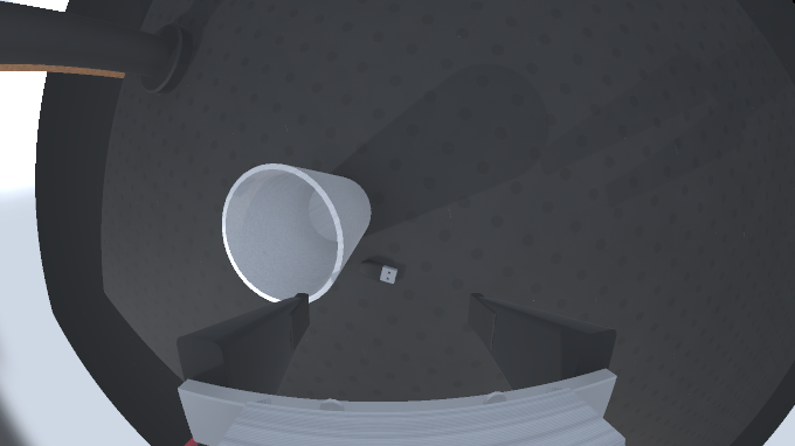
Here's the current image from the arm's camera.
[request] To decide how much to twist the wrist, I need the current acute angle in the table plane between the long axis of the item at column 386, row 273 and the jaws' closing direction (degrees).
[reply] 11°
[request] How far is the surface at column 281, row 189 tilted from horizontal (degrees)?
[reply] 82°
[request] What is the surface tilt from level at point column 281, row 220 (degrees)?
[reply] 82°
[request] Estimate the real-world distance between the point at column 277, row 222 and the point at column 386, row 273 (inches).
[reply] 3.7 inches
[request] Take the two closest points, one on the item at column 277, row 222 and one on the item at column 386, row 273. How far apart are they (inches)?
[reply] 0.7 inches
